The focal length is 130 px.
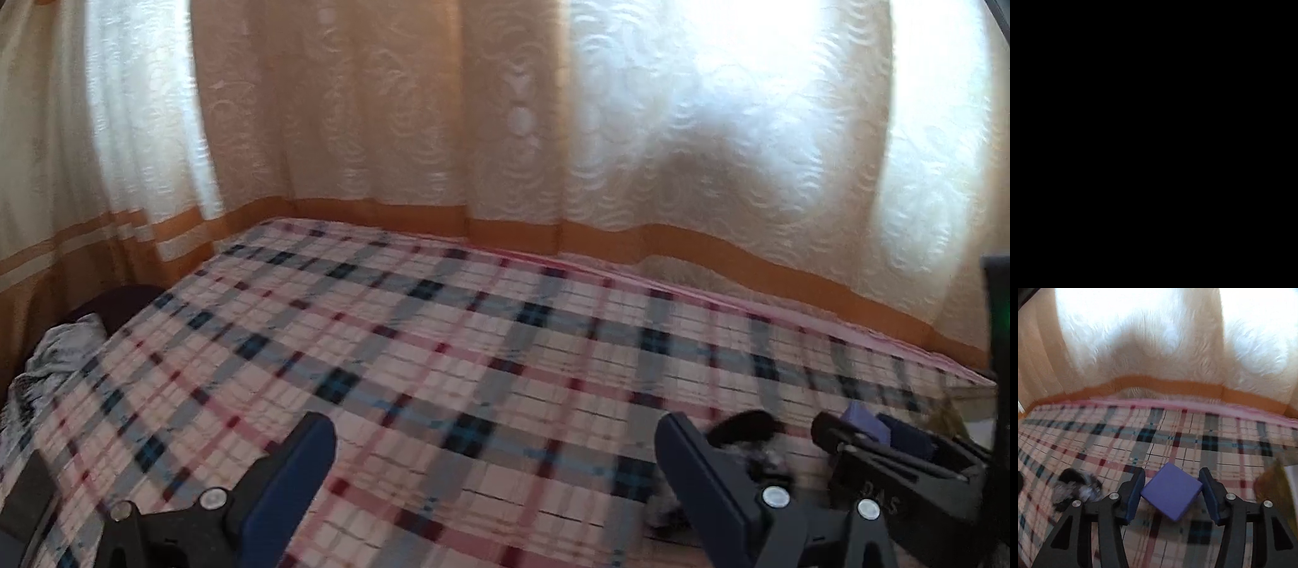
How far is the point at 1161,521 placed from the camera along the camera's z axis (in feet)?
0.327

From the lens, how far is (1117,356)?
0.220 meters

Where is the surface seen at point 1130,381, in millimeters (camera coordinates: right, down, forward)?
(-57, -96, 255)

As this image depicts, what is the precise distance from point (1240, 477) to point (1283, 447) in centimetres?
10.1

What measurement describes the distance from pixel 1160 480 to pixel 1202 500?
51 mm

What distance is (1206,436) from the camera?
166 millimetres

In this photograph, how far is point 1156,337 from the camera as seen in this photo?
0.166 m

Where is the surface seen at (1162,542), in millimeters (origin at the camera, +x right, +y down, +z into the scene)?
(1, 100, 84)

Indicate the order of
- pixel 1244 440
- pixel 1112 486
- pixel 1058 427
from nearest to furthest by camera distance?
pixel 1112 486 → pixel 1244 440 → pixel 1058 427

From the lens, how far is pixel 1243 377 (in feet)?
0.543

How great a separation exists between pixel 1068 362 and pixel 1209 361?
0.877ft

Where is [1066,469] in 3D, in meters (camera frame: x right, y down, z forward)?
(-0.092, 0.039, 0.103)

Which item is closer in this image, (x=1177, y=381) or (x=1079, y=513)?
(x=1079, y=513)

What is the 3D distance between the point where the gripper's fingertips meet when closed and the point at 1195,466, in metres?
0.030

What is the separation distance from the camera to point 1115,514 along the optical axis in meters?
0.063

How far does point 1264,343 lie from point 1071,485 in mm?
287

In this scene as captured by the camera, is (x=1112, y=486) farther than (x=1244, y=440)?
No

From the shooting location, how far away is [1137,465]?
0.147 m

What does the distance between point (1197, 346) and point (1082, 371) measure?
0.215m

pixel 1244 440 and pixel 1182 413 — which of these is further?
pixel 1182 413

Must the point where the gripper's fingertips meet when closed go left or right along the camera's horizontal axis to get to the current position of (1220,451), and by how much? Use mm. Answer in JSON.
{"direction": "right", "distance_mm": 61}

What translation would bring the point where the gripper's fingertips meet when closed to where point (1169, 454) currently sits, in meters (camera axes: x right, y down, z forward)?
(-0.001, -0.014, 0.027)

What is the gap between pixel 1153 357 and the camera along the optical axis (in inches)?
7.70

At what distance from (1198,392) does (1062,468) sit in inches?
9.73

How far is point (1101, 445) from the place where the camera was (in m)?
0.175

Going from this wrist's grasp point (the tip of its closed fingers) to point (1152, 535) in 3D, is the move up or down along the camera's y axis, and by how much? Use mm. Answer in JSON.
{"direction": "down", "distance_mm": 52}

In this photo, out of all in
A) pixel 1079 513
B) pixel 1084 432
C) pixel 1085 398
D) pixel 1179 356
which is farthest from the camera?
pixel 1085 398
